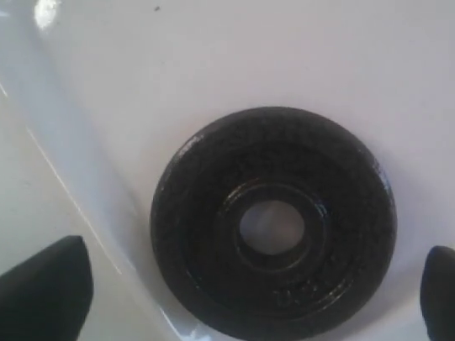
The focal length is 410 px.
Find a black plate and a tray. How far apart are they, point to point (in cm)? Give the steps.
Black plate: pixel (203, 228), depth: about 16.0 cm
Tray: pixel (245, 68), depth: about 17.4 cm
Offset across the image: about 6.7 cm
Depth offset = 17.4 - 16.0 = 1.4 cm
Distance = sqrt(offset across the image^2 + depth offset^2) = sqrt(6.7^2 + 1.4^2) = 6.8 cm
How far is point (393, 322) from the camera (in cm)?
18.8
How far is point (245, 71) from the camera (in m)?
0.17
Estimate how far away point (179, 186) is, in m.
0.15
